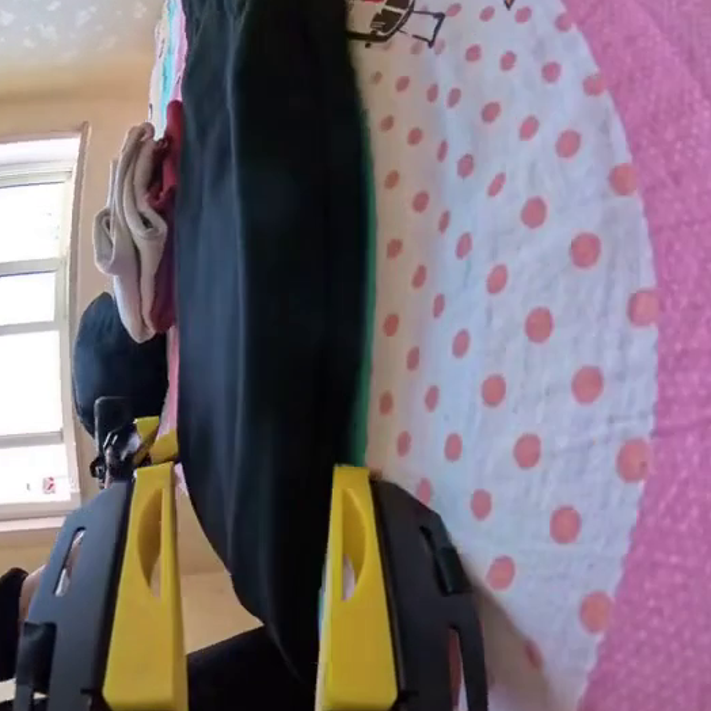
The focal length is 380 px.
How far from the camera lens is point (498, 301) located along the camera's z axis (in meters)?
0.090

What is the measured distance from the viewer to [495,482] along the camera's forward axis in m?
0.085

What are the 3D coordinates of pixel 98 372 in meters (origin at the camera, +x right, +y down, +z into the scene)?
(-0.476, 0.005, 0.609)

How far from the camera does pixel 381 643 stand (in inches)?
2.32

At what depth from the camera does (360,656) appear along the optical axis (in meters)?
0.056

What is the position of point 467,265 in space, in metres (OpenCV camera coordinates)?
(0.029, -0.024, 0.099)

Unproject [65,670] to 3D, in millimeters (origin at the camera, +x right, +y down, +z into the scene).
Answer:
(-50, 53, 36)

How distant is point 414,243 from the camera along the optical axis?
11.7 cm

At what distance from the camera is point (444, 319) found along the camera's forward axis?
0.106 metres

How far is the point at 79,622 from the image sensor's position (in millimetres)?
46

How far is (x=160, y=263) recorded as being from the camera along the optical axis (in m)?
0.461

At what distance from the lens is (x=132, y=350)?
630 millimetres
